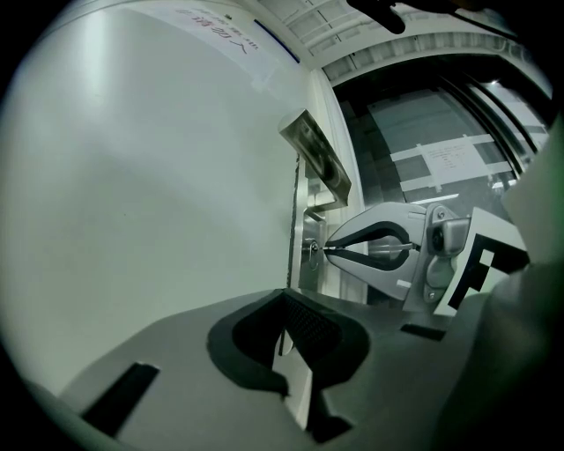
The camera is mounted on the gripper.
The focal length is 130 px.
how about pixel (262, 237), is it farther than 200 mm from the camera No
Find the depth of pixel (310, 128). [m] 0.080 m
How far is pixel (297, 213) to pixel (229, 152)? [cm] 10.3 cm
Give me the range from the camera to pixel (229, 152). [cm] 10.8 cm
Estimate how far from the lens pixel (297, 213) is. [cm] 16.7 cm
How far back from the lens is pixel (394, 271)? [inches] 3.9 in
